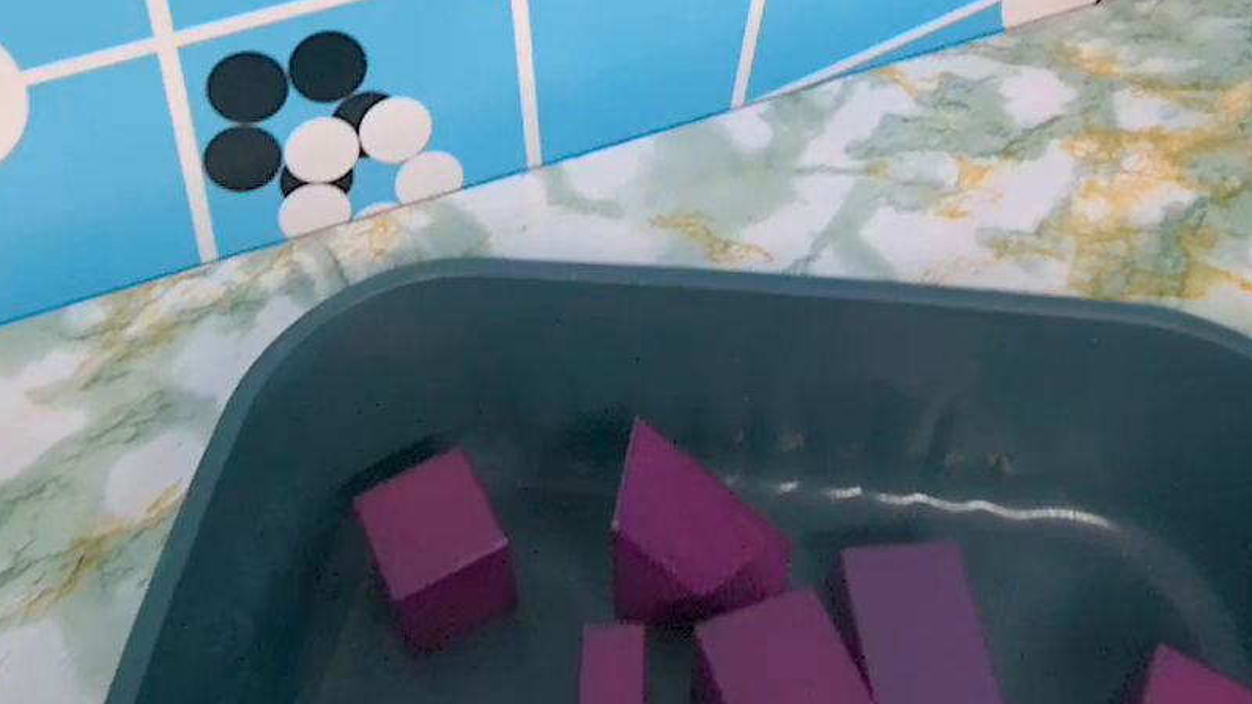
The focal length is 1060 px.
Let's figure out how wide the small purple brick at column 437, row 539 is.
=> 0.029 meters
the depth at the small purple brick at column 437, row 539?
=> 0.245 meters
